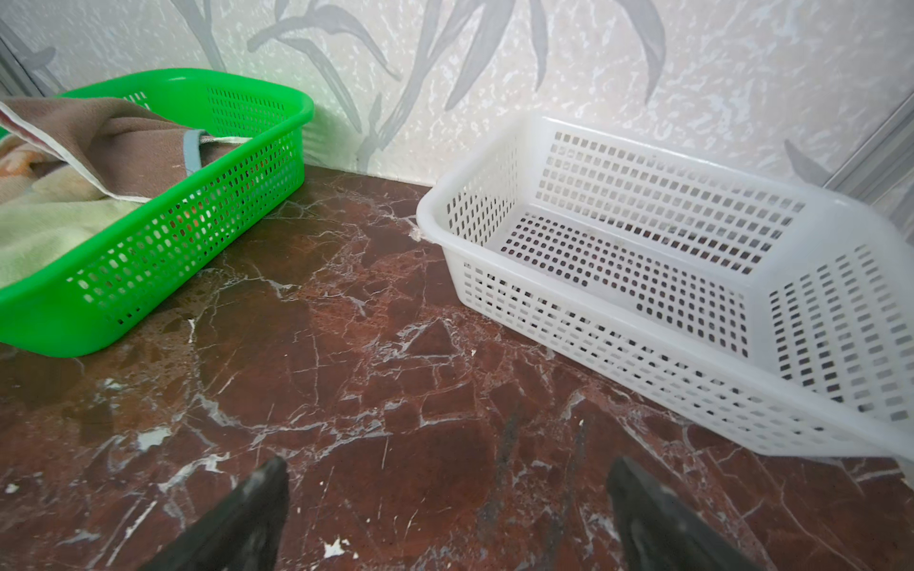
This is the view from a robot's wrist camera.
Q: Using clock directions with 12 straight ahead, is the green basket located at column 81, row 302 nearer 9 o'clock or 3 o'clock for someone behind the camera facing the same way?
A: 9 o'clock
Q: To move the white perforated basket located at column 725, row 286 farther from the middle of the picture, which way would it have to go, left or right?
A: right
